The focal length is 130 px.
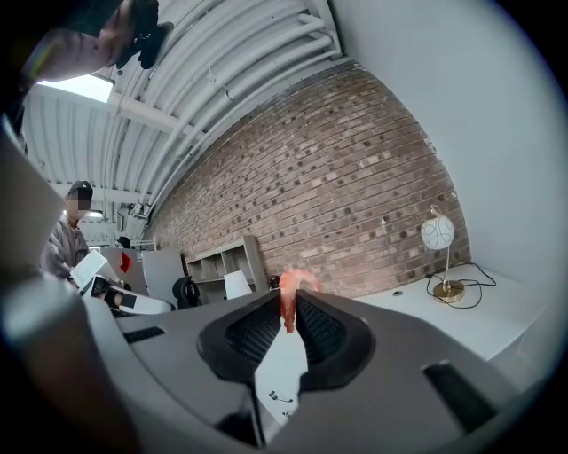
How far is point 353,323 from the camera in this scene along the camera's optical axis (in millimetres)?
57

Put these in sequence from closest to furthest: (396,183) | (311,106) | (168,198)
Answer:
(396,183)
(311,106)
(168,198)

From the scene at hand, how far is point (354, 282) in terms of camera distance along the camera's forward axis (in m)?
0.718

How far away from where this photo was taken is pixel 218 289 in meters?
1.196

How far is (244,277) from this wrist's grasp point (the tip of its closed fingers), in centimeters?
75.7

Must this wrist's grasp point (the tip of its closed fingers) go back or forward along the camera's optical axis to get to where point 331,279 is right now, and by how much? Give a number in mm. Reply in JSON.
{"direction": "forward", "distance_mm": 671}

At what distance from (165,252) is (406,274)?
2.304 m

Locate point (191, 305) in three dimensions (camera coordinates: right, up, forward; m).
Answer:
(-0.579, -0.485, 0.643)

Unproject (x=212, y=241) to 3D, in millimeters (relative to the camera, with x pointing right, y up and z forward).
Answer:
(-762, -163, 1275)

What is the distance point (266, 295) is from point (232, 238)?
1.149 meters

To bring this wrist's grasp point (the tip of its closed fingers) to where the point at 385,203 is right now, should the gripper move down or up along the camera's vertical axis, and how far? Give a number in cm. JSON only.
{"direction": "up", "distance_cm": 17.9}

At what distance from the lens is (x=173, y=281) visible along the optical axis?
50.77 inches

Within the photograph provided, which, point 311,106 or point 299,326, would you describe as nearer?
point 299,326

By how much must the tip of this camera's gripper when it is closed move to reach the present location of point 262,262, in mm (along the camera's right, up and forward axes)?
(-178, -230, 885)

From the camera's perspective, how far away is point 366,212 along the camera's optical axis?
0.701m

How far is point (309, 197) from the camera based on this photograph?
0.849 meters

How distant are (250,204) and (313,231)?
0.554 m

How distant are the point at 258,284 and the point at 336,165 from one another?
0.934 metres

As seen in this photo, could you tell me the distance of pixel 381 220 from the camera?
2.181ft

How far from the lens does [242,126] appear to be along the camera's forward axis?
1154mm

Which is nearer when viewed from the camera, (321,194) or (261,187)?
(321,194)

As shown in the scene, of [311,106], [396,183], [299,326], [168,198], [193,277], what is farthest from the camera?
[168,198]

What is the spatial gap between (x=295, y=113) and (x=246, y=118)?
574 millimetres

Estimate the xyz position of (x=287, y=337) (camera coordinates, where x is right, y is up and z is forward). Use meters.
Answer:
(0.002, -0.544, 0.542)

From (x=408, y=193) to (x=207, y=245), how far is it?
5.746 feet

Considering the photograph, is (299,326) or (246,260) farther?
(246,260)

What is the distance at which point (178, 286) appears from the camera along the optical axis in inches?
27.56
